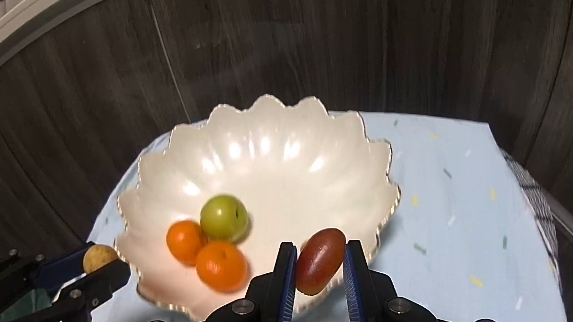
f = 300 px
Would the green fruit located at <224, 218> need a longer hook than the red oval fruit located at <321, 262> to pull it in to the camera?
yes
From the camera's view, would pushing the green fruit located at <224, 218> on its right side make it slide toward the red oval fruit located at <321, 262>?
no
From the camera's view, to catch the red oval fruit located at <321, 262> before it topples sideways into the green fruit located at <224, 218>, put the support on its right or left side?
left
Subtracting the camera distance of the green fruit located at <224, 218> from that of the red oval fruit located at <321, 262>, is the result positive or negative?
negative
